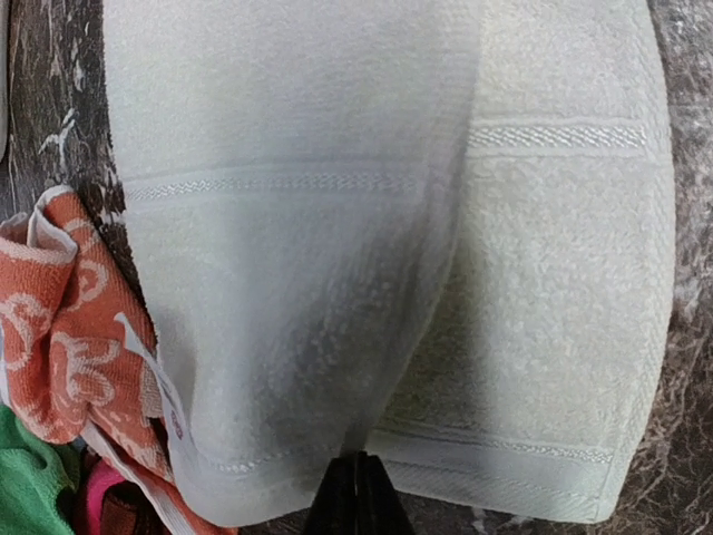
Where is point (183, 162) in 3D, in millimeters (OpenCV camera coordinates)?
(-47, -30, 99)

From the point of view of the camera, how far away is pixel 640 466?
68 mm

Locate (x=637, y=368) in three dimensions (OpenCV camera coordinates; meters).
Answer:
(0.062, 0.021, 0.063)

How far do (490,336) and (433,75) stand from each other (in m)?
0.054

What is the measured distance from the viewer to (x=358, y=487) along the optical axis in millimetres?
79

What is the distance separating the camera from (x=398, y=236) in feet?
0.258

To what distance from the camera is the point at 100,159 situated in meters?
0.133

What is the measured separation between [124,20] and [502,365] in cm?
15.1

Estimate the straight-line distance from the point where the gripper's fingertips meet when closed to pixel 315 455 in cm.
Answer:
1.5

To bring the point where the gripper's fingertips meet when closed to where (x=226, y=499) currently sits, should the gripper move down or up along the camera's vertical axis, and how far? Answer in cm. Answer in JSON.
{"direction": "down", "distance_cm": 2.4}

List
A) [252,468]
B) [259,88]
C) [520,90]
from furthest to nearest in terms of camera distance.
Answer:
[252,468]
[259,88]
[520,90]

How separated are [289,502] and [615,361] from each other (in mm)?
102

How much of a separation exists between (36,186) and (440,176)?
25.4 centimetres

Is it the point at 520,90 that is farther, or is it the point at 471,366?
the point at 471,366

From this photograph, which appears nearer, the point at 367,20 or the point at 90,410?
the point at 367,20

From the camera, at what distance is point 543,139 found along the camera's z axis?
0.060 meters

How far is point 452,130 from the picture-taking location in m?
0.067

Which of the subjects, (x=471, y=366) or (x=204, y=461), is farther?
(x=204, y=461)

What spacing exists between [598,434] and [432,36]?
93mm

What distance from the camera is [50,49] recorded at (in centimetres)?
13.5

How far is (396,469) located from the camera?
10.6 cm

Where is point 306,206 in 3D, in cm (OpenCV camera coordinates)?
(-0.9, -1.4, 8.5)

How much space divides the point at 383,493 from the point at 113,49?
157 millimetres

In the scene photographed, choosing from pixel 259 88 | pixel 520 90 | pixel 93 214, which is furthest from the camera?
pixel 93 214

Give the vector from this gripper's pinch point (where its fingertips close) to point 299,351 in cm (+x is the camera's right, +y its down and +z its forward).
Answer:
(-1.5, -3.3, 0.2)

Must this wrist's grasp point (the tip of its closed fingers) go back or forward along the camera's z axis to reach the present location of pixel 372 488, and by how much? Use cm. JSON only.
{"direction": "back", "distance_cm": 2.0}

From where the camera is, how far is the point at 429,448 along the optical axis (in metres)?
0.097
